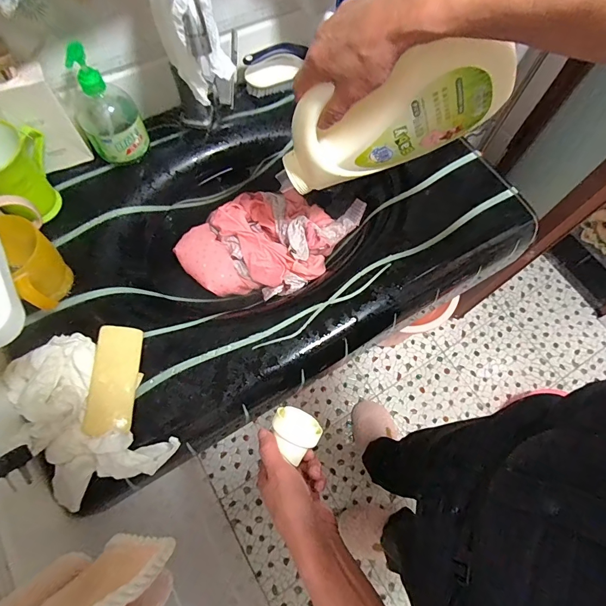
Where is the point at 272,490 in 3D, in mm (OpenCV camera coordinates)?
(-33, 199, 394)

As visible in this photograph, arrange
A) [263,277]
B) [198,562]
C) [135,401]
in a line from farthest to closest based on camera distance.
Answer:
[198,562], [263,277], [135,401]

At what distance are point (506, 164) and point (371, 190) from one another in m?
0.990

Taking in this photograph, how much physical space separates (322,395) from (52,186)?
0.962 meters

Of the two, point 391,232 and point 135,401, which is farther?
point 391,232

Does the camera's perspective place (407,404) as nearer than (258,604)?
No

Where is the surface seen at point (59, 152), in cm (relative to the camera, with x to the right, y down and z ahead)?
(-37.5, -23.2, 57.2)

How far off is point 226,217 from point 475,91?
1.226 feet

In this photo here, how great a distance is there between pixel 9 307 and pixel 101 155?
0.409m

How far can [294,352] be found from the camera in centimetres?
50.7

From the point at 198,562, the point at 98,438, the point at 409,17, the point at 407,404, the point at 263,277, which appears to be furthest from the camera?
the point at 407,404

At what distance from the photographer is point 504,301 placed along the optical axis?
1.407 m

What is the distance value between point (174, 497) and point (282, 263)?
2.838 feet

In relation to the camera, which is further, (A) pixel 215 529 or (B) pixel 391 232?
(A) pixel 215 529

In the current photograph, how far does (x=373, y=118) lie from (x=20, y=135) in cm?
46.8

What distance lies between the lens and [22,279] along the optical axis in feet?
1.394

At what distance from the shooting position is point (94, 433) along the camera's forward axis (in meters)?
0.437

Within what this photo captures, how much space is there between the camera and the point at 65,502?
426 millimetres

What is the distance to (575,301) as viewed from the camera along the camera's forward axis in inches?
55.39

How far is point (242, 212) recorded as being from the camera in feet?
1.975

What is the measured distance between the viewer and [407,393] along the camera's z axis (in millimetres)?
1278

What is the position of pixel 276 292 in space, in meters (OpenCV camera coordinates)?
(-0.042, -0.016, 0.588)

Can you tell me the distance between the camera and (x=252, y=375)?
49.2 cm
